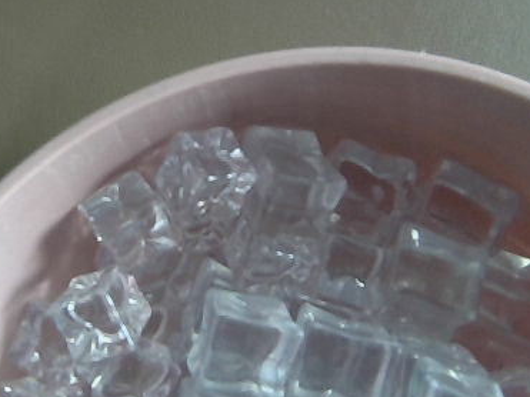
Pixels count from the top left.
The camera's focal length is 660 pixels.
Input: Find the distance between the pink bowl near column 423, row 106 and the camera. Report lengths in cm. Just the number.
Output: 15.2
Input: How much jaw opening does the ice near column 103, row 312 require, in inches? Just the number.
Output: 0.9
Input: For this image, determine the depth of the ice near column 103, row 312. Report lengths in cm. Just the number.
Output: 17.7
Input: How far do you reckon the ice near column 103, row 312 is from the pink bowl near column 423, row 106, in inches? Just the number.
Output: 3.8
